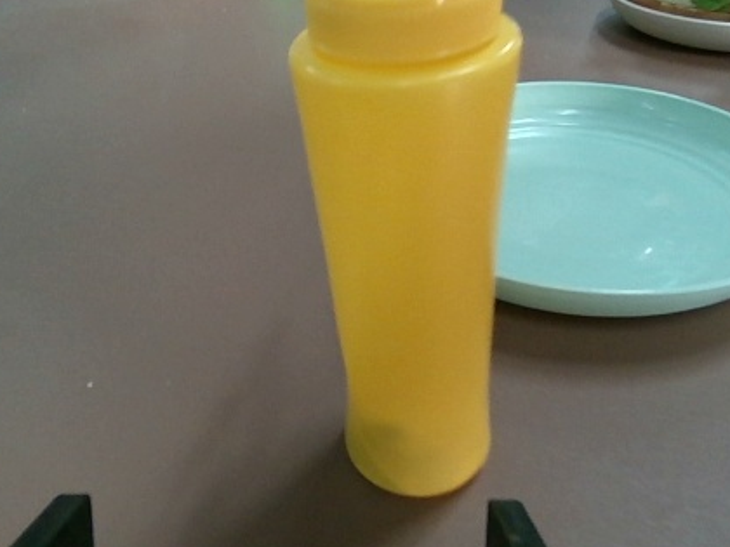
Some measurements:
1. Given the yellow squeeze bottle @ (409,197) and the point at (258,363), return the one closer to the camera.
The nearer one is the yellow squeeze bottle @ (409,197).
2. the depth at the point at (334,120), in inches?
Estimated at 5.0 inches.
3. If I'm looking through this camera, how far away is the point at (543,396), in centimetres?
Maybe 23.1 centimetres.
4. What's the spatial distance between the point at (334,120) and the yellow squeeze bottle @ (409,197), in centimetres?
Close to 2.1 centimetres.
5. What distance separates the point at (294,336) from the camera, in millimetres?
Estimated at 261 millimetres.
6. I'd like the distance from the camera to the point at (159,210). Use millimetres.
The camera is 343 millimetres from the point at (159,210).
